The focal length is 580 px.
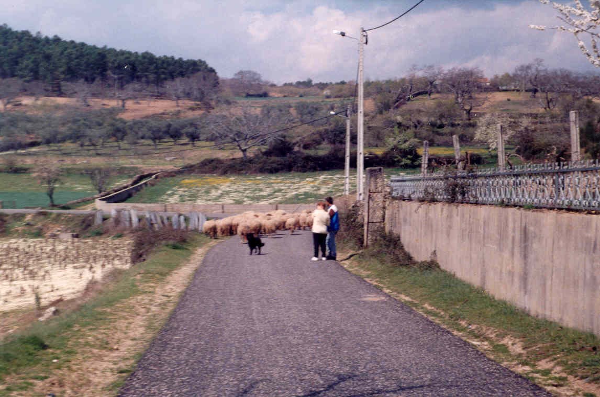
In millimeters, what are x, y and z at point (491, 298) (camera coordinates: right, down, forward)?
(3166, 1655, 9625)

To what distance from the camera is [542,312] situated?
794 cm

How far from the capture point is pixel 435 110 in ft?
140

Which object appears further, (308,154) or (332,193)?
(308,154)

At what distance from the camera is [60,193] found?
5591 centimetres

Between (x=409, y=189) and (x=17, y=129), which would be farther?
(x=17, y=129)

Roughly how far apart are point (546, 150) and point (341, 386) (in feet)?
45.9

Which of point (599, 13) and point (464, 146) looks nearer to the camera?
point (599, 13)

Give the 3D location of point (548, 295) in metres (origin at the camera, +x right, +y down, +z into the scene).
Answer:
(3.32, 1.30, 7.79)

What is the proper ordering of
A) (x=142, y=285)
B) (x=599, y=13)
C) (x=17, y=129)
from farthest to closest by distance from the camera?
(x=17, y=129) → (x=142, y=285) → (x=599, y=13)

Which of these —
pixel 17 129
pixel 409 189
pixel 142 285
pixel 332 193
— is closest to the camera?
pixel 142 285

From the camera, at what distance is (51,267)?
74.7ft

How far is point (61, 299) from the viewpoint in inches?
569

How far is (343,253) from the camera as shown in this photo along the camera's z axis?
1803cm

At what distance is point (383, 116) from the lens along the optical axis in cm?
4709

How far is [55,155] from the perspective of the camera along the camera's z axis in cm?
6850

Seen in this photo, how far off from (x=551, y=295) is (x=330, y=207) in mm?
9409

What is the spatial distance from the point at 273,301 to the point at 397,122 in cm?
3560

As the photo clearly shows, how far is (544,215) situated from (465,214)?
331 centimetres

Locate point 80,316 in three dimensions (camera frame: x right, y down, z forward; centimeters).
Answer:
(-346, 187, 919)

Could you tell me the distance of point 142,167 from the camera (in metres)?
64.4

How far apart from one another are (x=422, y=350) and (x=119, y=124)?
77132 millimetres

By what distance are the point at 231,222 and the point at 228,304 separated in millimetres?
20119
